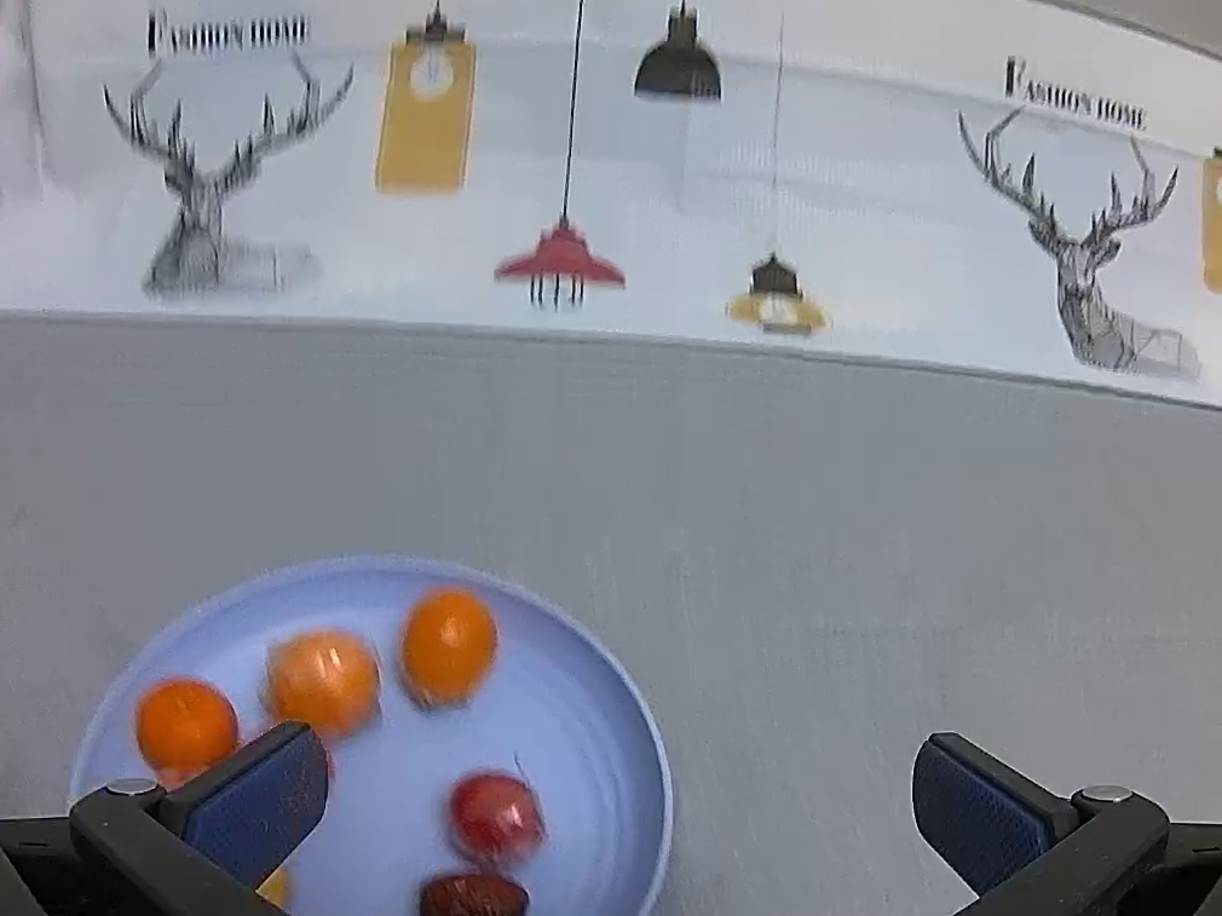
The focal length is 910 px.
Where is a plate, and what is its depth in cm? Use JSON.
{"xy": [558, 714], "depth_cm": 31.6}
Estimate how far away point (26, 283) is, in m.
0.510
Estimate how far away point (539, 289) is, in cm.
54.3
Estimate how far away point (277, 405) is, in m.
0.451
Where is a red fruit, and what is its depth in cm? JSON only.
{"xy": [491, 807], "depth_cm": 26.6}
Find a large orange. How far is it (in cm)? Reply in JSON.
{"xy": [323, 675], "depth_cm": 28.9}
